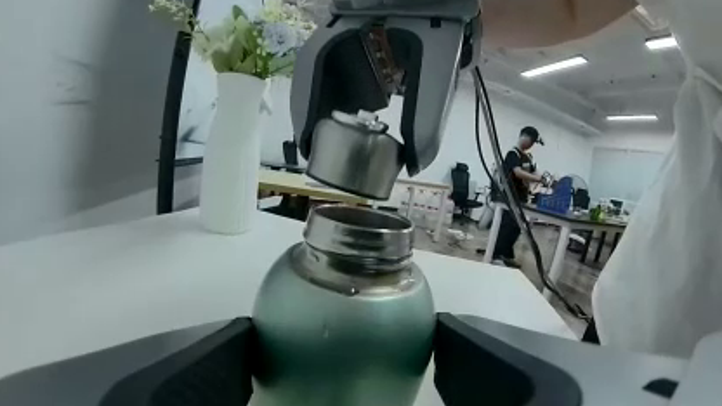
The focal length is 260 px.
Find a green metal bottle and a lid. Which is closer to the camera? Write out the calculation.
Green metal bottle: at (337, 366), depth ≈ 8.1 cm
Lid: at (356, 151), depth ≈ 12.0 cm
Compare the depths: 8.1 < 12.0
Answer: green metal bottle
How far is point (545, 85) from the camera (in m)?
4.115
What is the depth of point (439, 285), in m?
0.313
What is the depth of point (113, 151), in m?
0.695
